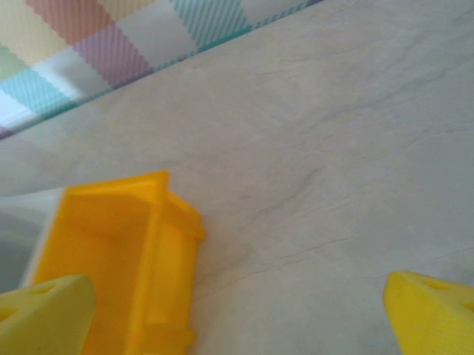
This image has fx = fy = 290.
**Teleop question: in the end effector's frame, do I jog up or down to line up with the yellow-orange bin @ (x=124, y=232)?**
Down

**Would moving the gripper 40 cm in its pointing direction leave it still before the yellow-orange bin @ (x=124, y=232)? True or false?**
False

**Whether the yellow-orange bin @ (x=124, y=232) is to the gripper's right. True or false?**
False

